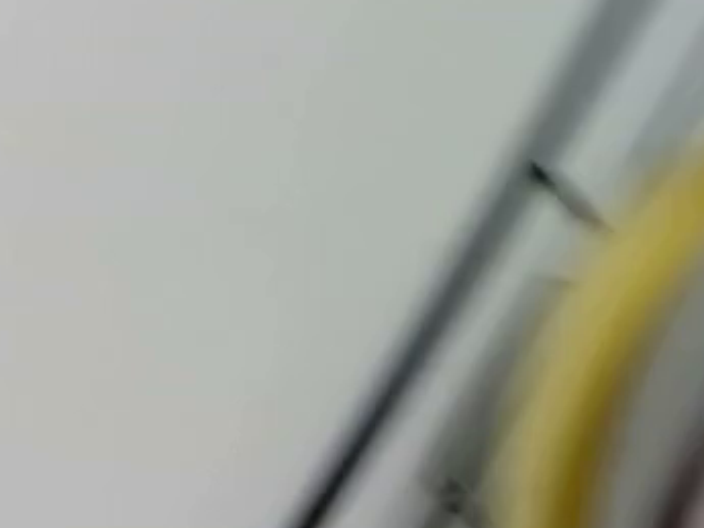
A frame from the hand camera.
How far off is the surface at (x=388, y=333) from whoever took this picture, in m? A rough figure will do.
0.39 m

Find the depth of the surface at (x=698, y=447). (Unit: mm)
285 mm

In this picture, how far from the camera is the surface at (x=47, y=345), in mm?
332 mm

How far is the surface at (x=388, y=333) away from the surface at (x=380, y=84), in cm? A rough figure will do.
8 cm

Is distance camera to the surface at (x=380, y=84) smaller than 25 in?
yes

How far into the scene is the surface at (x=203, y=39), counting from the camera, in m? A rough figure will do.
0.32 m

